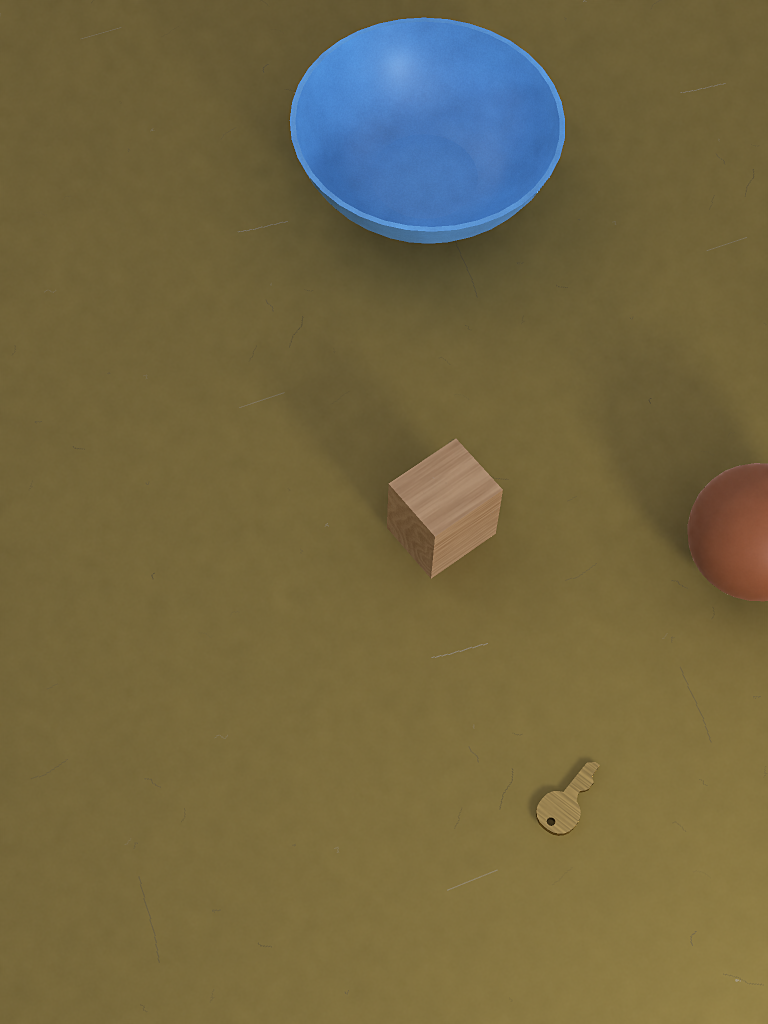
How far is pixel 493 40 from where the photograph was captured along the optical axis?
93.4 centimetres

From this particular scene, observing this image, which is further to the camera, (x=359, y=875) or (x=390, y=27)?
(x=390, y=27)

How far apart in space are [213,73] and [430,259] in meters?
0.18

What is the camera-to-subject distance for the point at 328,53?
92.5 centimetres

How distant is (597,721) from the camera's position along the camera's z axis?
79.9cm

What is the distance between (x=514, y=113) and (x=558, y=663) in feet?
1.07

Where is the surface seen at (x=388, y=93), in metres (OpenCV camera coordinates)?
(0.003, -0.239, 0.956)

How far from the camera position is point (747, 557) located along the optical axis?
0.78 m

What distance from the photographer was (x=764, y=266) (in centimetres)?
92.5

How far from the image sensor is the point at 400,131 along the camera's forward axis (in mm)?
959

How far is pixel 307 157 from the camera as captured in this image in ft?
2.98

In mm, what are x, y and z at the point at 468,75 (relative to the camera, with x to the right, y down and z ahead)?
(48, -248, 952)

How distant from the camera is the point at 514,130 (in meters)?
0.94

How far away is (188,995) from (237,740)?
11.9 centimetres

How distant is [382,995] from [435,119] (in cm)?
49.3

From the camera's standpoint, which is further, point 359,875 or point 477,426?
point 477,426

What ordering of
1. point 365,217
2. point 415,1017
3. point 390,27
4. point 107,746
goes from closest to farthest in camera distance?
point 415,1017, point 107,746, point 365,217, point 390,27
